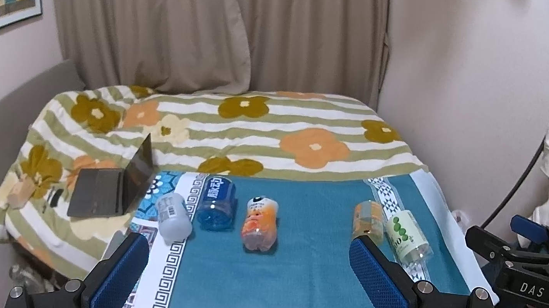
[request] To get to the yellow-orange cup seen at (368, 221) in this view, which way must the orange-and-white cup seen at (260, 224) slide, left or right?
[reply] right
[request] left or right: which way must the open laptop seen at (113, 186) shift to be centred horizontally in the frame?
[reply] right
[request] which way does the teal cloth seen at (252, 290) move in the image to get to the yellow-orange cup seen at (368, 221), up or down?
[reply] up
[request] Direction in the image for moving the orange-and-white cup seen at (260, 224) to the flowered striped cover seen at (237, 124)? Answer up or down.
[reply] up
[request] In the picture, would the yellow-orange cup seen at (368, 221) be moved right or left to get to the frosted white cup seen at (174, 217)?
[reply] left
